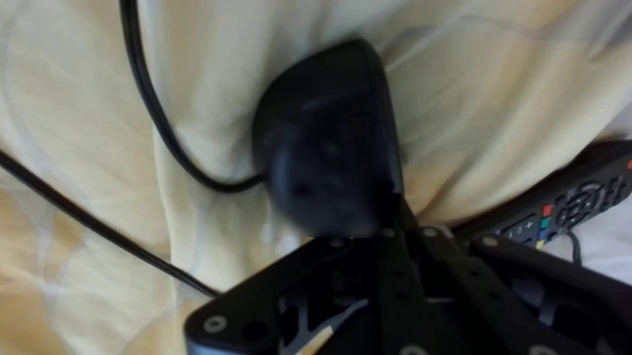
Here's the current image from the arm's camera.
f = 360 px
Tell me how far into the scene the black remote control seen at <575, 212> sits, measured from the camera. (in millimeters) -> Roughly 220 millimeters from the viewpoint.
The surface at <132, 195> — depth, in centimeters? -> It's roughly 16.9 centimeters from the lens.
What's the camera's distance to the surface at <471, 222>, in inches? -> Maybe 8.3 inches.
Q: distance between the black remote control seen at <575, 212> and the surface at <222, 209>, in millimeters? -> About 207 millimeters apart.
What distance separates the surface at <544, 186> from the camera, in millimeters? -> Around 209 millimeters.
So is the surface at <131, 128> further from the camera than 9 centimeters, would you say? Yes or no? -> Yes.
